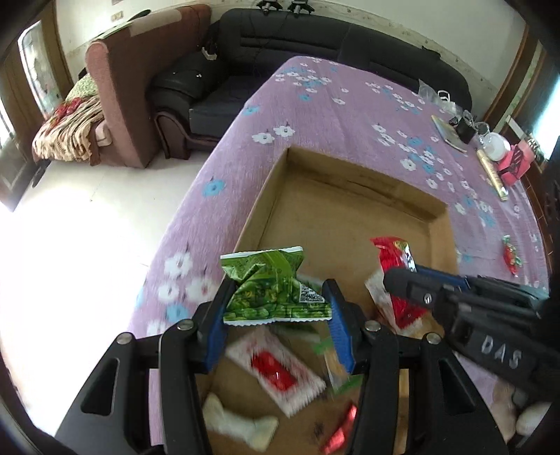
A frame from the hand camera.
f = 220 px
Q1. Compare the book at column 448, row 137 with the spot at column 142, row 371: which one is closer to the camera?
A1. spot at column 142, row 371

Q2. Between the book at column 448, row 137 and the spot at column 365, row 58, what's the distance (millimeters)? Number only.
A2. 981

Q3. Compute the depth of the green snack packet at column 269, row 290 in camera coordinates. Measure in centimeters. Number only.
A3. 9.8

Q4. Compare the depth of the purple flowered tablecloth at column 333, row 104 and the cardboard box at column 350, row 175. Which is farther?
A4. purple flowered tablecloth

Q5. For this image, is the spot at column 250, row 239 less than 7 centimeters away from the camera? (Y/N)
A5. N

